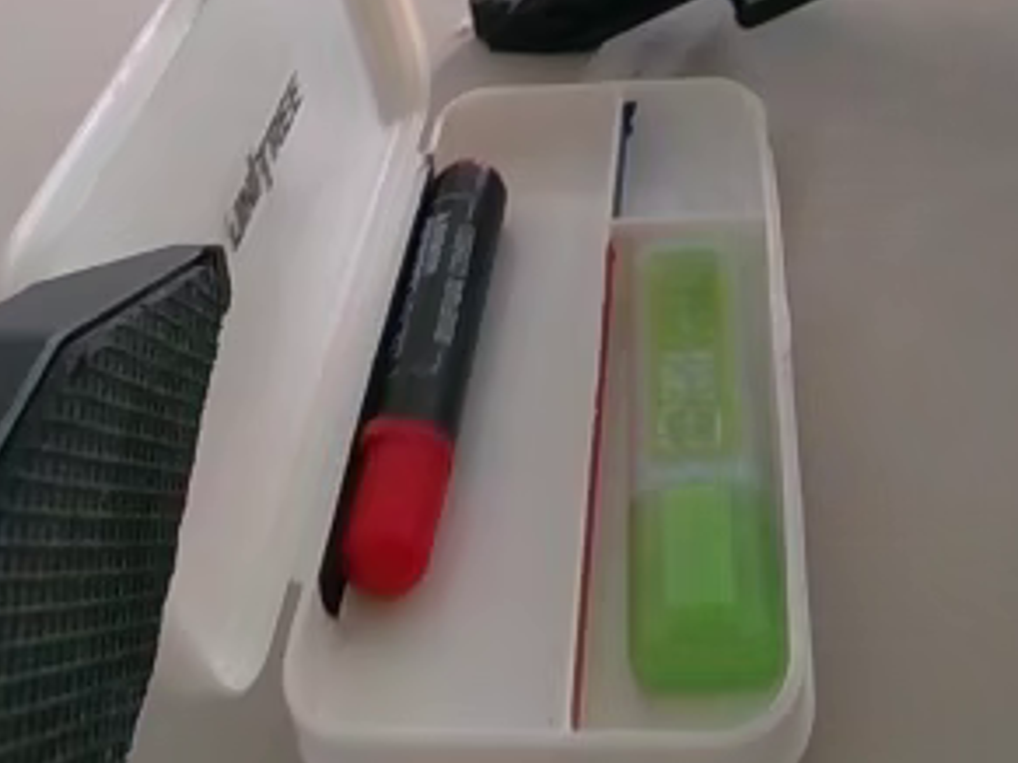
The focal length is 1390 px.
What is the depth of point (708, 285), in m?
0.334
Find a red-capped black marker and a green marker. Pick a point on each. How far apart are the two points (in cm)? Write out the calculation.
Red-capped black marker: pixel (404, 470), depth ~ 27.7 cm
Green marker: pixel (708, 544), depth ~ 26.4 cm
Gap in the image plane ~ 6.1 cm
Depth gap = 27.7 - 26.4 = 1.3 cm
Total distance = sqrt(gap in the image plane**2 + depth gap**2) = sqrt(6.1**2 + 1.3**2) = 6.2 cm
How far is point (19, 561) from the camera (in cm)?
6.8
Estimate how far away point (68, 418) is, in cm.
7.4
